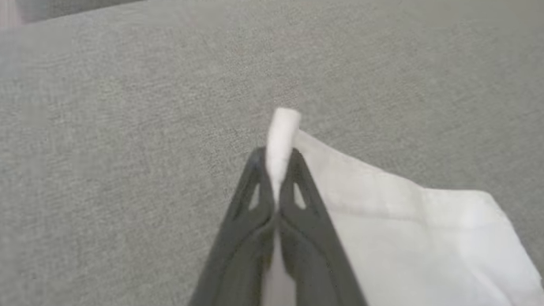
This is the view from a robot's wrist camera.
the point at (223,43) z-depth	22.3 cm
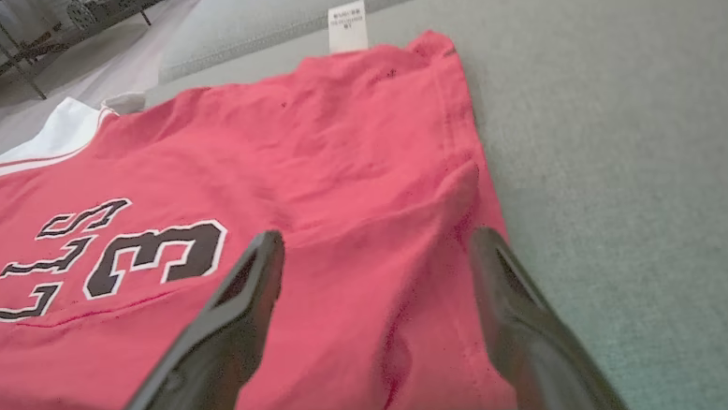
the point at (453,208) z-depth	17.0 cm
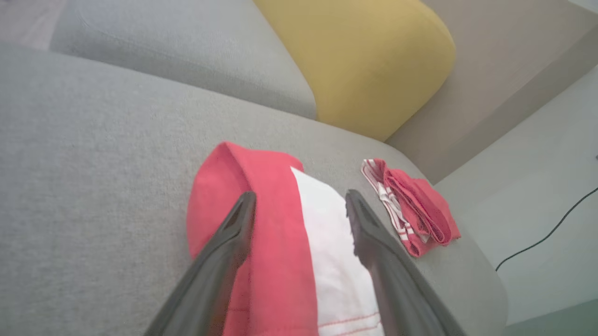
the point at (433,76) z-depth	65.7 cm
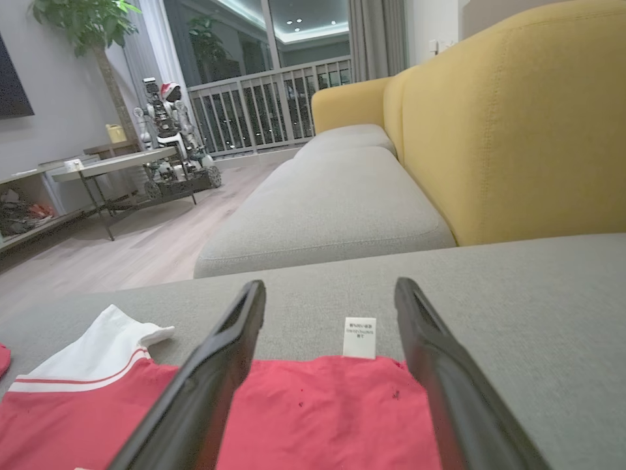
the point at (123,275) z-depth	157.1 cm
